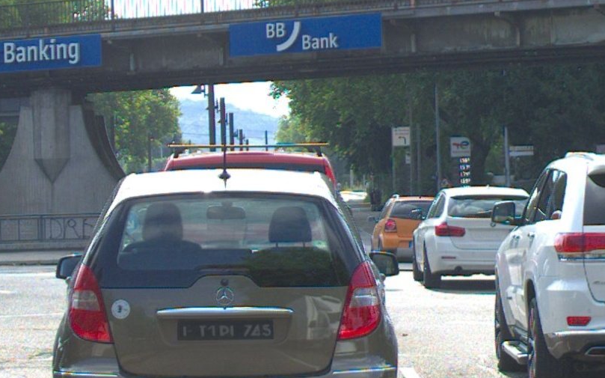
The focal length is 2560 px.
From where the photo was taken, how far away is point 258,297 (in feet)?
42.9

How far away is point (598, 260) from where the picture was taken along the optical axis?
17.9 m

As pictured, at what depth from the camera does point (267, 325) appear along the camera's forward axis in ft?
43.3

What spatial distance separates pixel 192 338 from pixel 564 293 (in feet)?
18.6

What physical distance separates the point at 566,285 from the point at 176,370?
5747 mm

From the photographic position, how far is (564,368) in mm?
18437

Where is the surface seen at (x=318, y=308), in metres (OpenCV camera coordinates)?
(0.08, 0.61, 13.10)

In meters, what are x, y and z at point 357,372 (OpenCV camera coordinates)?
(0.28, 0.93, 13.02)

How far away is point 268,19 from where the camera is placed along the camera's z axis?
71.3 meters

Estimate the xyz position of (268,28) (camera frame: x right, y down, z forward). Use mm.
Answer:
(-940, -4424, 71289)

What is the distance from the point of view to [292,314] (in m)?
12.9

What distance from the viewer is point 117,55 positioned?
76153 mm

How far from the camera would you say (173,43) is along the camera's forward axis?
245ft

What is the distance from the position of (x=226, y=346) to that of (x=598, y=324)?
5469 mm

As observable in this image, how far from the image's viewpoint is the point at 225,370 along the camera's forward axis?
13.0 m
